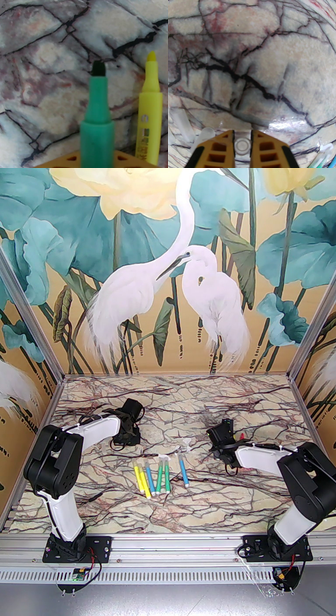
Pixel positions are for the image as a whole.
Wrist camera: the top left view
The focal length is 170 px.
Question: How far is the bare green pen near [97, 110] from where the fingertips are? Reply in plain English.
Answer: The Euclidean distance from the gripper fingertips to the bare green pen near [97, 110] is 0.038 m.

